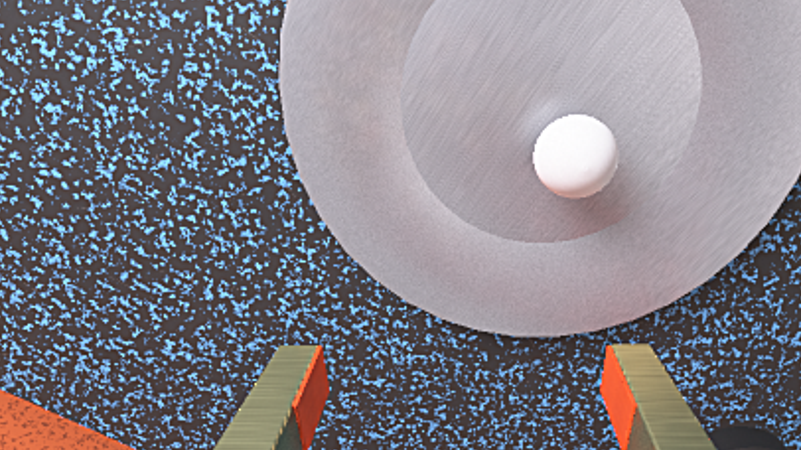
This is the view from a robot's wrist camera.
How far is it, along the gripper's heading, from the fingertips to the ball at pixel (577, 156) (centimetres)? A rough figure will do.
Close to 11 cm.
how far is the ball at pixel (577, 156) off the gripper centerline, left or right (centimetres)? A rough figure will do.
Roughly 5 cm right for the ball at pixel (577, 156).
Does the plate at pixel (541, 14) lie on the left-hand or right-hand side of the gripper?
Right, as far as I can tell.
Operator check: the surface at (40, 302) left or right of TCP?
I'd say left.
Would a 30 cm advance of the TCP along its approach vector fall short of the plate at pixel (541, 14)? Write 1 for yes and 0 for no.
0
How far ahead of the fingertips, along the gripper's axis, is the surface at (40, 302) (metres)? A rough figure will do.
About 0.15 m.
